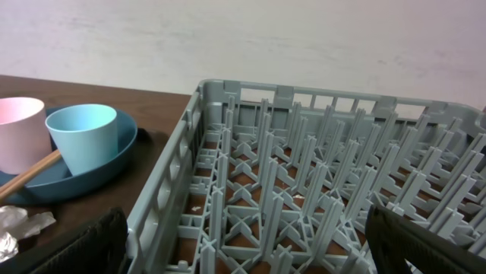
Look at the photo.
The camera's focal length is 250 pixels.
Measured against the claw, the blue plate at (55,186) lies left.
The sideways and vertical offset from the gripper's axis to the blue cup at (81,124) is 21.1 centimeters left and 4.9 centimeters down.
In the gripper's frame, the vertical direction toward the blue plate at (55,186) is down.
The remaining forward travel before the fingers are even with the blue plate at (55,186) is 14.2 centimeters.
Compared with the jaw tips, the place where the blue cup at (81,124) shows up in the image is higher.
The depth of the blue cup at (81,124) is 32.2 centimeters.
